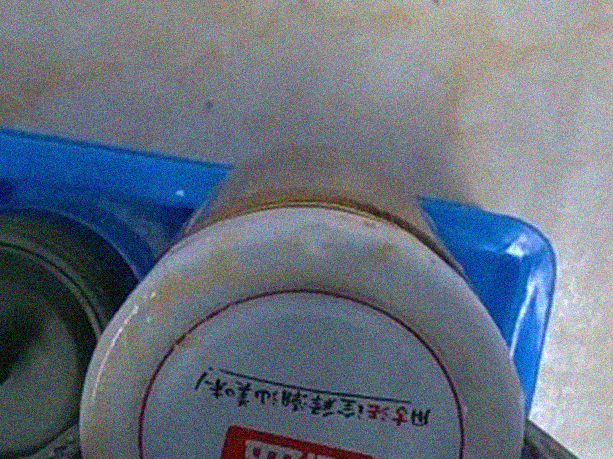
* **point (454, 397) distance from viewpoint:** 0.112 m
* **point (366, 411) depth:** 0.112 m
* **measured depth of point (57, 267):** 0.186 m
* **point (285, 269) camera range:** 0.111 m
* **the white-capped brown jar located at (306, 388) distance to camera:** 0.112 m
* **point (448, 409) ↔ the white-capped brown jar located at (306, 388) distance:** 0.020 m
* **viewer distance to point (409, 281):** 0.111 m
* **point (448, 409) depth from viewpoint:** 0.112 m
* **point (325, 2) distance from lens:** 0.283 m
